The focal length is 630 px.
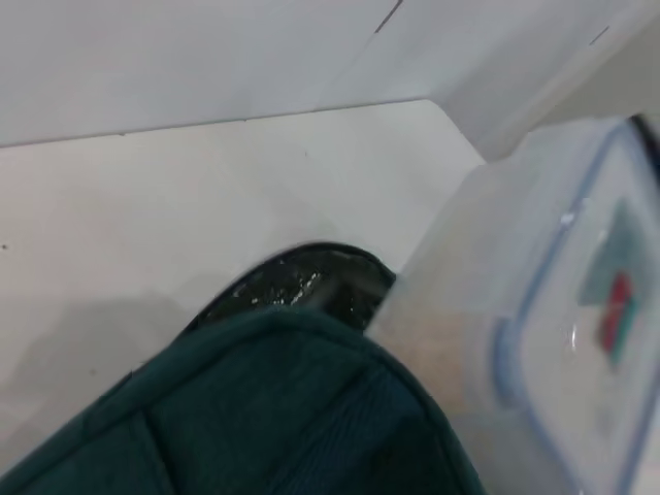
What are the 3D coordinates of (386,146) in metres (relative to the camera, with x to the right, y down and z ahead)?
(0.069, -0.115, 0.694)

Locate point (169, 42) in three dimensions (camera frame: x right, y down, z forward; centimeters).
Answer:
(-9.7, -13.2, 40.1)

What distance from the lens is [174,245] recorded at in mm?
433

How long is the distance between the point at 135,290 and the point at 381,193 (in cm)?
31.0

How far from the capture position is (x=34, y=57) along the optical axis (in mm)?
344

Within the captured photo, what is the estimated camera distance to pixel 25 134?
1.306 ft

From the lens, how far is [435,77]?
0.761 meters

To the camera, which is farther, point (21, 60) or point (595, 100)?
point (595, 100)

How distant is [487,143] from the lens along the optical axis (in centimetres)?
130.7

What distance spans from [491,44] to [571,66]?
464 millimetres

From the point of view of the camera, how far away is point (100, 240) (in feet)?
1.310

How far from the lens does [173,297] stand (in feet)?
1.338

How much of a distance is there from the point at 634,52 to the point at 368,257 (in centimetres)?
107.4

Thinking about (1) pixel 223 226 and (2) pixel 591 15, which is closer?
(1) pixel 223 226

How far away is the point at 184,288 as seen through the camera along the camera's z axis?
417 mm

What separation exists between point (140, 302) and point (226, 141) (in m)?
0.191

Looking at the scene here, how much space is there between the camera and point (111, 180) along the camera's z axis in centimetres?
43.3

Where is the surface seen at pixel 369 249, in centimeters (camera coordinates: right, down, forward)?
(4.2, -0.1, 56.8)

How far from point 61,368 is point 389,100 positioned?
515 millimetres

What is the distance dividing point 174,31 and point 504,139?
1111 millimetres

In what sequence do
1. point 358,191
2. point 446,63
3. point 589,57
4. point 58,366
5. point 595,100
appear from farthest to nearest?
point 595,100, point 589,57, point 446,63, point 358,191, point 58,366

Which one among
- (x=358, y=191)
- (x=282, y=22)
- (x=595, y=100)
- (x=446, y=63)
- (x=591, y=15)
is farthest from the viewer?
(x=595, y=100)
